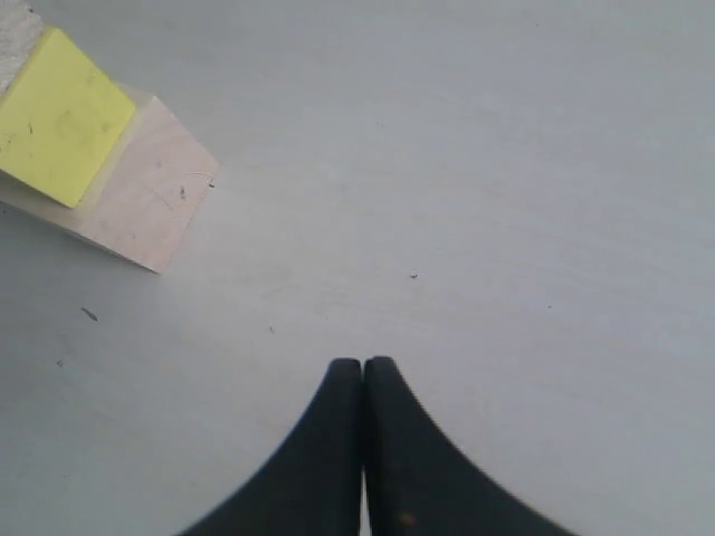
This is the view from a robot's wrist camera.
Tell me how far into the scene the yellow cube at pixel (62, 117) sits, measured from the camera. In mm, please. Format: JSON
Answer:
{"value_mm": 242}
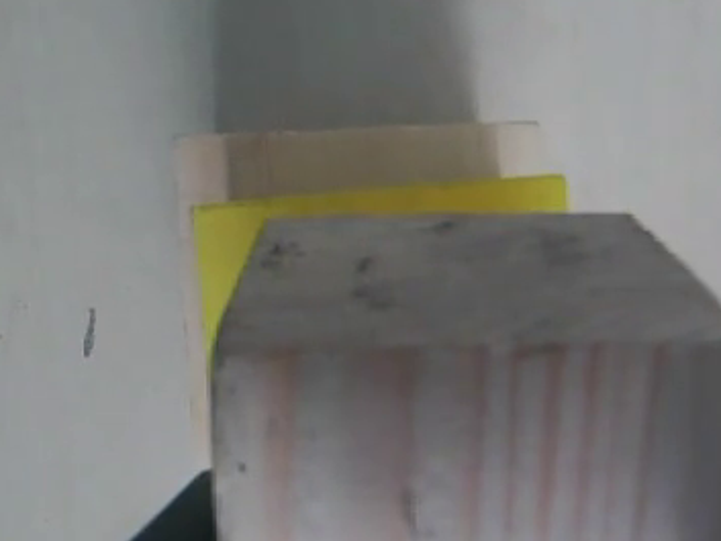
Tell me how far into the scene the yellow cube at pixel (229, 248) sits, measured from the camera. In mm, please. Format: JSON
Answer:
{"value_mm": 160}
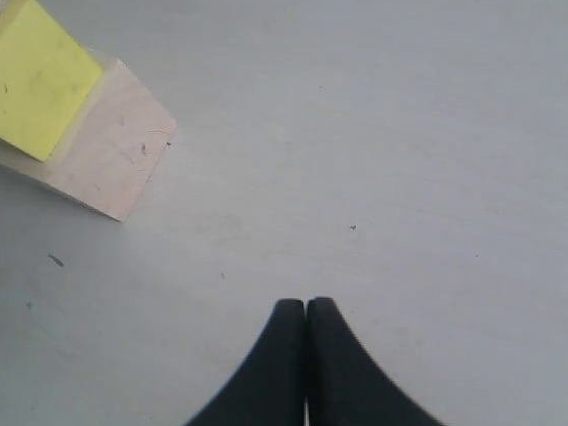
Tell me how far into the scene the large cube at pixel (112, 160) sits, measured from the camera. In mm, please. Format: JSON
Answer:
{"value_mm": 306}
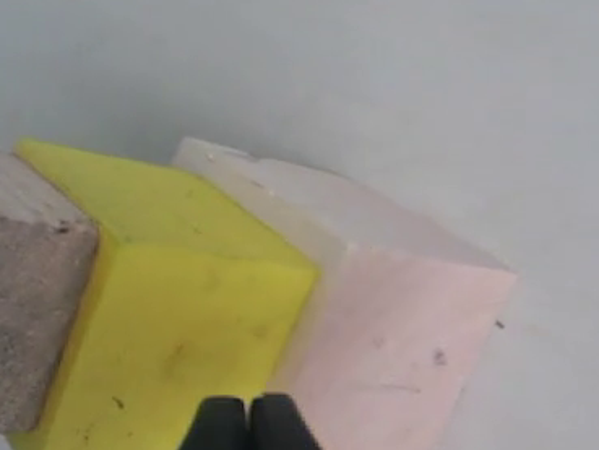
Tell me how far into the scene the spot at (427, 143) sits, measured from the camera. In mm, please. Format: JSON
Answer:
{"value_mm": 282}
